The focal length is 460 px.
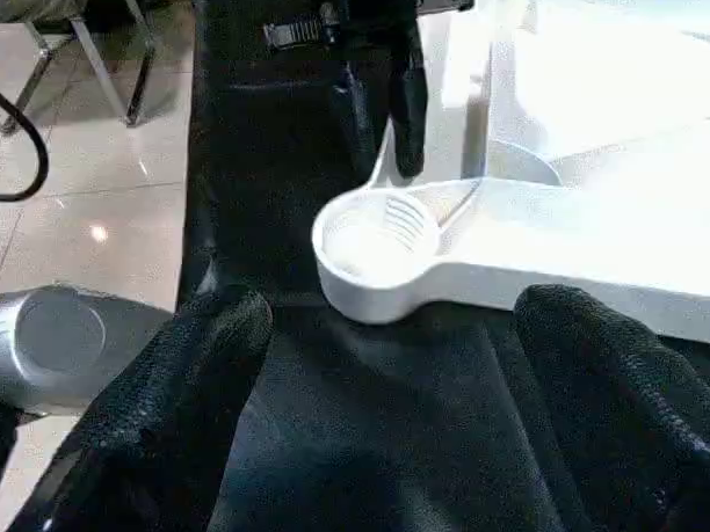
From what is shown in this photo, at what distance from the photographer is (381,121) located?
30.4 cm

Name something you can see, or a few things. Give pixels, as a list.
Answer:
- chair leg [91, 56]

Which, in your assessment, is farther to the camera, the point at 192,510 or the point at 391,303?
the point at 391,303

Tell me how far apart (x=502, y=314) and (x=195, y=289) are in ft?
0.51

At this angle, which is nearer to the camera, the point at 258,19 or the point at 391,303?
the point at 391,303

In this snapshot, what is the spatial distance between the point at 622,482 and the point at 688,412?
0.02 metres

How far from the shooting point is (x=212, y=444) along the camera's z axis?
0.07m

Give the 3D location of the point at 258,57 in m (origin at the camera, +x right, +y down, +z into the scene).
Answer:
(-0.075, -0.161, 0.352)

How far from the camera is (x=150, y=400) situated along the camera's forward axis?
0.06m

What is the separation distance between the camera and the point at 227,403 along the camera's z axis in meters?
0.08

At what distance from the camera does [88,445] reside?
0.06 m

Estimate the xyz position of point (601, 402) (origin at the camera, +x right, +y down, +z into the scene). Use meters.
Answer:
(0.040, 0.022, 0.073)

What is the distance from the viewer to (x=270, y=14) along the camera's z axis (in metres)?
0.39

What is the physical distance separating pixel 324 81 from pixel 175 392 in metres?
0.31

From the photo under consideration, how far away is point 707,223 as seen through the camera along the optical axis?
0.804ft

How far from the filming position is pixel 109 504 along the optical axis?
0.05m

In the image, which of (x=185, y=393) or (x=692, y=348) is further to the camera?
(x=692, y=348)
